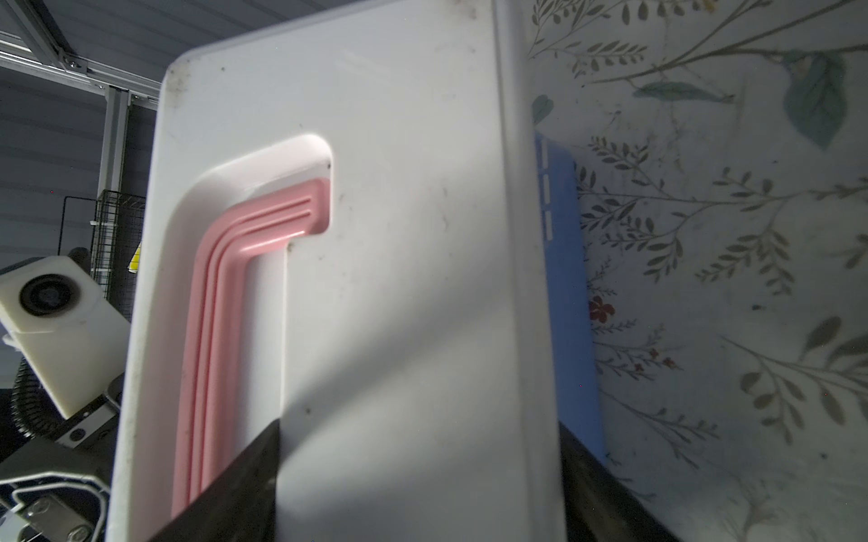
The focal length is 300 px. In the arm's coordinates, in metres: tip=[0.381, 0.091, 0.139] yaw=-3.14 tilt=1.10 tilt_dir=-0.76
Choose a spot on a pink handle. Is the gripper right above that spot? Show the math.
Pink handle: pixel (254, 228)
Spot straight below the gripper: (415, 437)
Error right in the image ≈ -0.025 m
Error up in the image ≈ 0.061 m
Image right, in the arm's axes = (cos(yaw), sin(yaw)) = (cos(-3.14), sin(-3.14)) = (-1.000, -0.002)
Image up, in the arm's axes = (-sin(yaw), cos(yaw)) = (0.002, -1.000)
Move = error right × image right + error up × image up = -0.025 × (-1.000, -0.002) + 0.061 × (0.002, -1.000) = (0.025, -0.061) m
New position = tip + move = (0.381, 0.091) + (0.025, -0.061) = (0.406, 0.030) m
Distance to move = √(0.025² + (-0.061)²) = 0.066 m
Lined up (within 0.02 m)? 0.066 ≥ 0.02, so no
